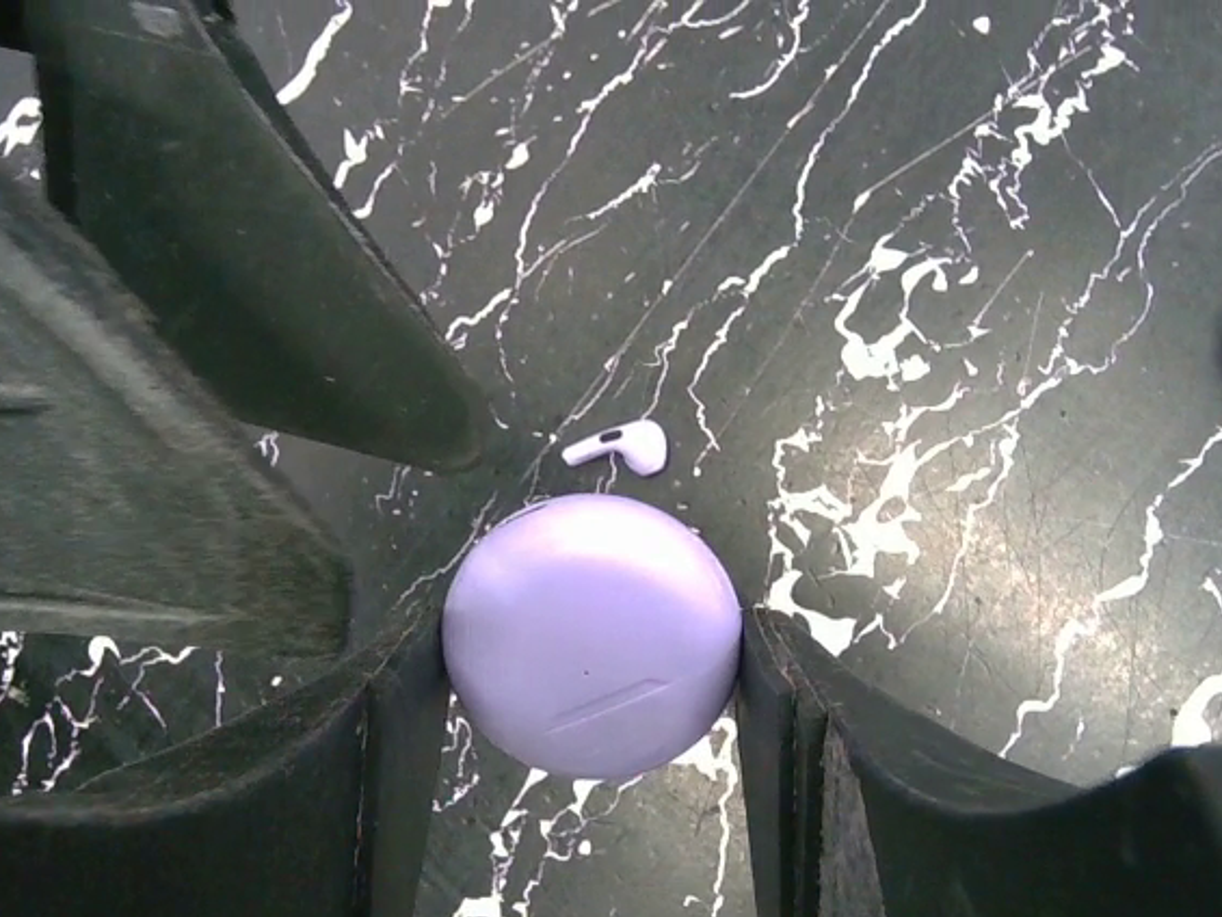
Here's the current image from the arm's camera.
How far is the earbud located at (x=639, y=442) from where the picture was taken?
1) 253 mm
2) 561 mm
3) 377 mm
1)
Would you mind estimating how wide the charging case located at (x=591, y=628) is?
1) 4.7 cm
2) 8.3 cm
1)
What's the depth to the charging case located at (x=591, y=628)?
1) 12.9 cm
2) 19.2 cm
1)
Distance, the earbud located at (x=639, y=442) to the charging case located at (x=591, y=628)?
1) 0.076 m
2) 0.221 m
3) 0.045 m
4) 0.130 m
4)
